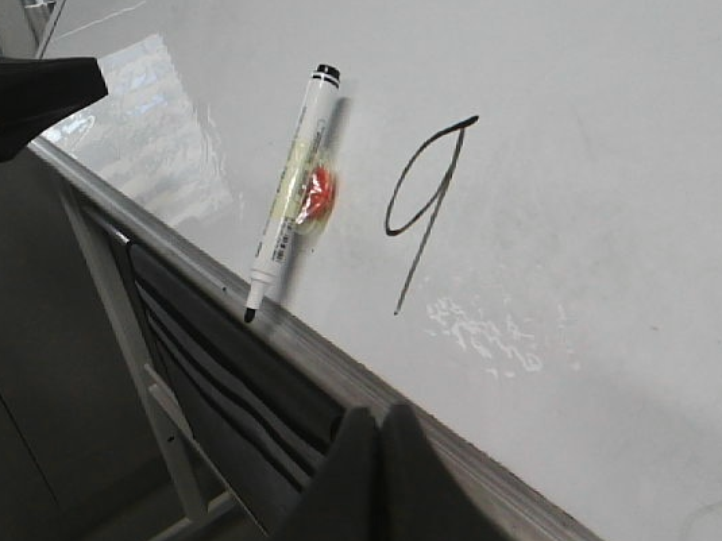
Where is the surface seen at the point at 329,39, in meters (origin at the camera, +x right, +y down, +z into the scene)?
(-0.018, -0.131, 0.379)

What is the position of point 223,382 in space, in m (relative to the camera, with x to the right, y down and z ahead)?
(-0.119, 0.097, 0.573)

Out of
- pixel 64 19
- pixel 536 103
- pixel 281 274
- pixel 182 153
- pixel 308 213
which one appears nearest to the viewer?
pixel 536 103

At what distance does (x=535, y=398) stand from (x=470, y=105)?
0.438 ft

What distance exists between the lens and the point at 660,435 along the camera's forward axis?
206 millimetres

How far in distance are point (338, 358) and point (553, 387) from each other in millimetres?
110

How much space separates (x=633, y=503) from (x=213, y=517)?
1.124 meters

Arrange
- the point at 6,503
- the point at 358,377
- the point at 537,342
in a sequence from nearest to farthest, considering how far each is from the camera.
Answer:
the point at 537,342 → the point at 358,377 → the point at 6,503

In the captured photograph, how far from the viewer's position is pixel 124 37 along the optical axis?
585mm

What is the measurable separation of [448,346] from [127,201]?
1.112 ft

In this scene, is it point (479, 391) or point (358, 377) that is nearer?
point (479, 391)

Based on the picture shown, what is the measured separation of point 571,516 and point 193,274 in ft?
0.901

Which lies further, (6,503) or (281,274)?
(6,503)

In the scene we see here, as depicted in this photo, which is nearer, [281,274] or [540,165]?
[540,165]

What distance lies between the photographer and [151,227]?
1.557 feet

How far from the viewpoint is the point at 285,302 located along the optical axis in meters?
0.349

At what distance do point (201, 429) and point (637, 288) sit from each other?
588 mm

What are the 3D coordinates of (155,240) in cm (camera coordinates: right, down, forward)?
(-14.1, -2.0, 46.1)

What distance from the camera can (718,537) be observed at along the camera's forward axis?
0.619ft

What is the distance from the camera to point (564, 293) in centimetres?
24.1

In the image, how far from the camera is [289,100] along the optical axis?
1.290 feet

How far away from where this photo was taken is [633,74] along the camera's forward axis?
0.800ft

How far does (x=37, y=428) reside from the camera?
1153 millimetres
